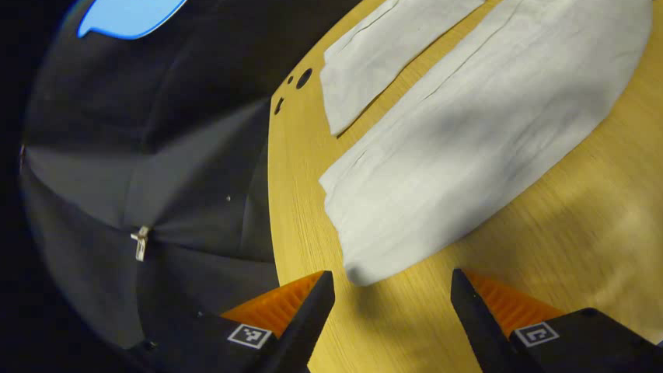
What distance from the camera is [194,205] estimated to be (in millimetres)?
582

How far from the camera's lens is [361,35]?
305 mm

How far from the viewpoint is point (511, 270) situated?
0.101 metres

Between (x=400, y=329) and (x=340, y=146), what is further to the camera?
(x=340, y=146)

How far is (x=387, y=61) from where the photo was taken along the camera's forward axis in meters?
0.237

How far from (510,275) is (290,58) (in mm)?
585

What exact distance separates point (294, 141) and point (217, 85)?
30.1 centimetres

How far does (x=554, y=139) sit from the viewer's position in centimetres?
9.1

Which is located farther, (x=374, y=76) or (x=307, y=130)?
(x=307, y=130)

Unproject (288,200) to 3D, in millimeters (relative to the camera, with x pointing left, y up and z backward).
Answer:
(53, -20, -299)

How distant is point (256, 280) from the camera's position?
1.986ft

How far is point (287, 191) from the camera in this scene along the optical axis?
31.0cm

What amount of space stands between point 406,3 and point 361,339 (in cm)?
43.9

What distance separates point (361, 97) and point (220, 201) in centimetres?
52.5

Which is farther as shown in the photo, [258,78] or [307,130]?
[258,78]

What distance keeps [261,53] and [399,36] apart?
1.116 ft

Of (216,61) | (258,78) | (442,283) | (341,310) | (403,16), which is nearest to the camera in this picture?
(442,283)

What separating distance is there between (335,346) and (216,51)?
56.2 centimetres

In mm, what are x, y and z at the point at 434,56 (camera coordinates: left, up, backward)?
(-88, 136, -184)

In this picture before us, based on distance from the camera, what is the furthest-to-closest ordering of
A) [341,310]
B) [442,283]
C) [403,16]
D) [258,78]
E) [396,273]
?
[258,78], [403,16], [341,310], [396,273], [442,283]

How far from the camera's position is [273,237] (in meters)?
0.309

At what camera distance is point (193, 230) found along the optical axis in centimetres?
57.2

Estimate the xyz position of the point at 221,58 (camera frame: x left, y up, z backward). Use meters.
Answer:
(0.249, 0.286, -0.421)
